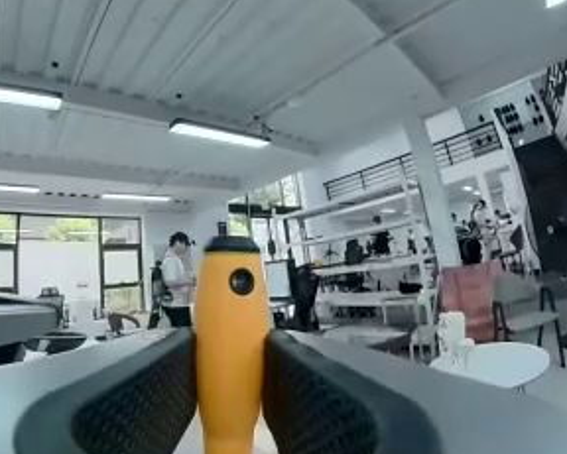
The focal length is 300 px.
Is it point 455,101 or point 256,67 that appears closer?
point 256,67

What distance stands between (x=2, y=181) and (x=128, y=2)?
4.186 m

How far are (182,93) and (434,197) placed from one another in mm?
3045

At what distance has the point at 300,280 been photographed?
342.9cm

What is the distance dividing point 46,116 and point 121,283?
3.675 metres

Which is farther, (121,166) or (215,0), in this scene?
(121,166)

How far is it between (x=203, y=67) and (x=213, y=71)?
106 mm

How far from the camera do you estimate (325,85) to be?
295.8cm

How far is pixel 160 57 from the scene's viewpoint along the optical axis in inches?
81.26

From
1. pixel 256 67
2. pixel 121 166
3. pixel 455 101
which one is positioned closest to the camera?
pixel 256 67

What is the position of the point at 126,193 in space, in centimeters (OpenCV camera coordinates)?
(-269.8, -54.4, 469.5)

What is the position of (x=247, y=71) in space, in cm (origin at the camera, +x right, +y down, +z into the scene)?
(-30.3, -142.2, 249.9)

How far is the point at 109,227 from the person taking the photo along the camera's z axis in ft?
16.829

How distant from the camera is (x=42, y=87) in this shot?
1.872 meters

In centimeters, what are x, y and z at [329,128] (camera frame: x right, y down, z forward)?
(67.9, -137.4, 411.1)

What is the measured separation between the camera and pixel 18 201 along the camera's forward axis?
4.204 metres

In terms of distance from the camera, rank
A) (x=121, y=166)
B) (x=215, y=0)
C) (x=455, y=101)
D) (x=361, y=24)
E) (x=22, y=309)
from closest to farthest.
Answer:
(x=22, y=309)
(x=215, y=0)
(x=361, y=24)
(x=455, y=101)
(x=121, y=166)

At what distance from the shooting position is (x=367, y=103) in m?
3.511

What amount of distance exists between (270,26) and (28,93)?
1893 millimetres

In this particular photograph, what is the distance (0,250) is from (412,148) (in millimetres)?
6992

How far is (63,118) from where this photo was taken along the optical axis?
255.1 centimetres

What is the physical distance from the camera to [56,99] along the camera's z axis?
169.2cm

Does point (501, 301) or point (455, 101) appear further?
point (455, 101)
